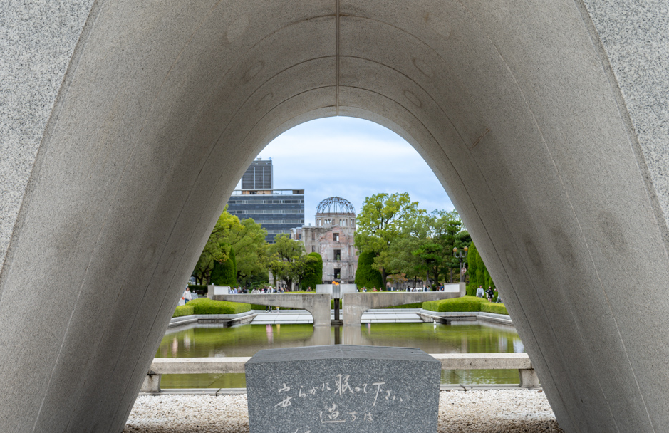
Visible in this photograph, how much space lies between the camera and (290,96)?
6.10 meters

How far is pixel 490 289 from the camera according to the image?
34533 millimetres

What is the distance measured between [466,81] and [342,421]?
2.70 m

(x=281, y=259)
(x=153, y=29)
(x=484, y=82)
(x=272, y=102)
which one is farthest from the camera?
(x=281, y=259)

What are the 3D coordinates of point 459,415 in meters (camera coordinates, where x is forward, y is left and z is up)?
(7.22, -1.62, -2.58)

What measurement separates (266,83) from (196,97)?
1.33m

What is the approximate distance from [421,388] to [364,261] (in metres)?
44.3

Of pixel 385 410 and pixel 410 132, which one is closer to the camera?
pixel 385 410

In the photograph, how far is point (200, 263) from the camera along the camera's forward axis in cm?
3987

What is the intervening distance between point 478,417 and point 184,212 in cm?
455

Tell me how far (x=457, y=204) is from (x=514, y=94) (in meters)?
2.78

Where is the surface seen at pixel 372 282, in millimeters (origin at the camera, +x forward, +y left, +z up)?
(47114, -3233, -5549)

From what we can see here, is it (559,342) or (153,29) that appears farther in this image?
(559,342)

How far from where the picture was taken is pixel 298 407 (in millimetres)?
4154

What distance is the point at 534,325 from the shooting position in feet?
17.1

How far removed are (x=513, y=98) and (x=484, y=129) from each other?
658 mm

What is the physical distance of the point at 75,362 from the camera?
3893mm

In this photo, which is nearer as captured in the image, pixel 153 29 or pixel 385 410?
pixel 153 29

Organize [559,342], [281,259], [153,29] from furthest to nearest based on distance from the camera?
[281,259] > [559,342] > [153,29]

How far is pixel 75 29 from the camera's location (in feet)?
9.18

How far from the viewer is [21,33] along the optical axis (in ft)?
9.31

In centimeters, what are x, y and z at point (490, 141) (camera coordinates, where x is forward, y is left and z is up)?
(431, -119, 57)

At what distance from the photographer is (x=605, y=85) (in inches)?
114
